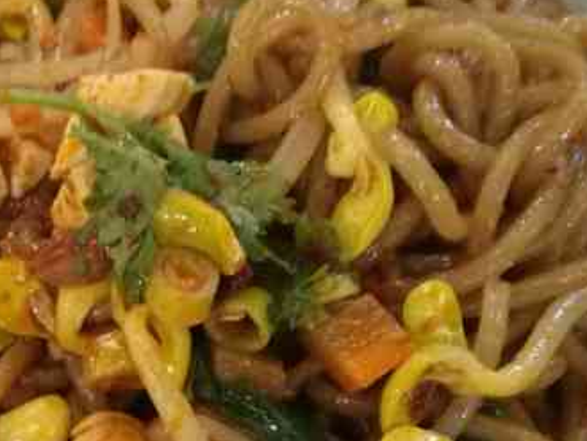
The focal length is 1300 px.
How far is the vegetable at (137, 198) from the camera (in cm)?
20.2
